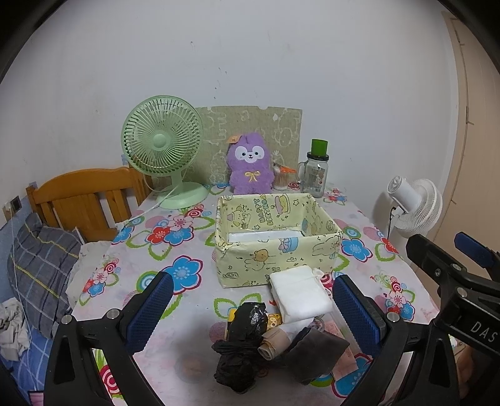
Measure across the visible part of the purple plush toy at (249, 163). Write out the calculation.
True size ≈ 13.2 cm
Opposite edges: (228, 166), (270, 161)
Size in pixels = √((270 − 228)² + (166 − 161)²) = 42 px
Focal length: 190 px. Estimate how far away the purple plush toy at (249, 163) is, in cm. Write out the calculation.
Depth = focal length × true size / size in pixels = 190 × 13.2 / 42 = 59.7 cm
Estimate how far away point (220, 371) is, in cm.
16.4
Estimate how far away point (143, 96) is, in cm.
49.5
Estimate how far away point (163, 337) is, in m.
0.217
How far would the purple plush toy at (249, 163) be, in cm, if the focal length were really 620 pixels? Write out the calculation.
Depth = focal length × true size / size in pixels = 620 × 13.2 / 42 = 194.9 cm
